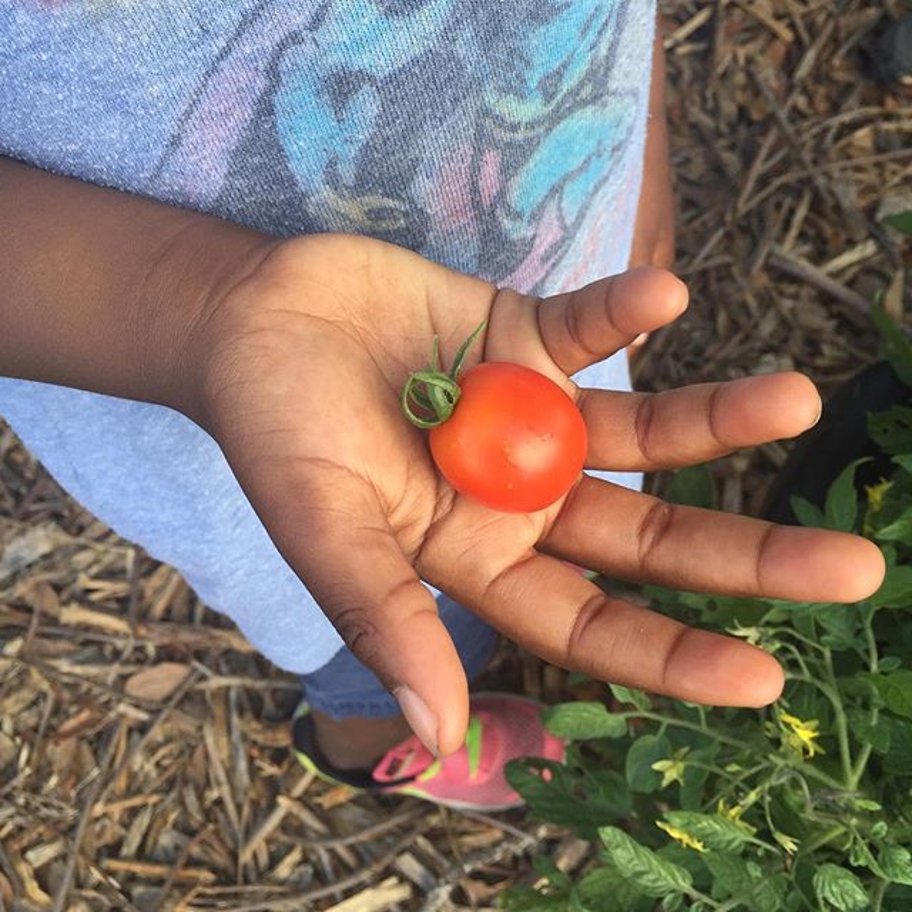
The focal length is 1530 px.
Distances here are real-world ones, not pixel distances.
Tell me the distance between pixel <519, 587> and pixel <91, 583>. 0.610 m
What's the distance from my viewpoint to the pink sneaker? 1.090 m
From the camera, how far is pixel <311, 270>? 0.674 m
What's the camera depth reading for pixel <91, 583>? 1.214 m
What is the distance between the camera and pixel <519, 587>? 0.695 m
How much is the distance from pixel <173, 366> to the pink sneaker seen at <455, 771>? 0.506 m
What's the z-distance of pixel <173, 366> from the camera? 0.677 m
